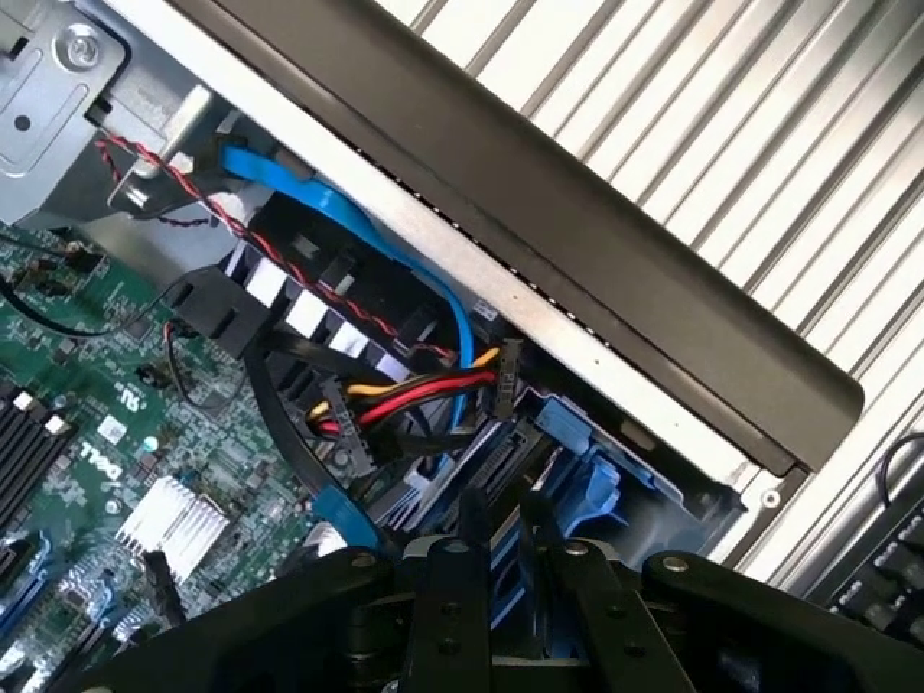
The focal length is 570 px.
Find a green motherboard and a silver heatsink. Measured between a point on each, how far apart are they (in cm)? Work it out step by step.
Green motherboard: pixel (136, 436), depth ≈ 31.2 cm
Silver heatsink: pixel (175, 520), depth ≈ 30.5 cm
Gap in the image plane ≈ 5.1 cm
Depth gap = 31.2 - 30.5 = 0.7 cm
Distance = sqrt(gap in the image plane^2 + depth gap^2) = sqrt(5.1^2 + 0.7^2) = 5.1 cm
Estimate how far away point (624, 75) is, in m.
0.328
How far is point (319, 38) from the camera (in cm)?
15.3
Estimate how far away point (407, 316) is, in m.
0.221
